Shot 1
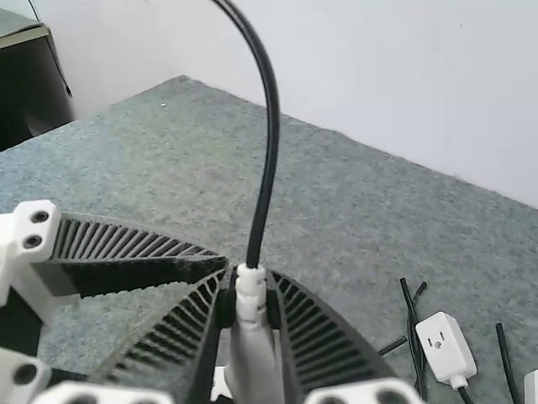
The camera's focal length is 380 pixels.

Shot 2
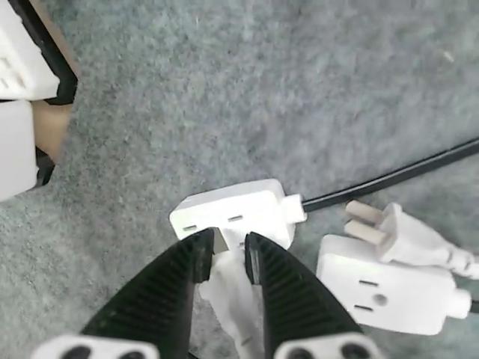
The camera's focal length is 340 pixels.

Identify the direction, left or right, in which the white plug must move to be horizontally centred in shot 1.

left

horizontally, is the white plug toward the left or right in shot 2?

right

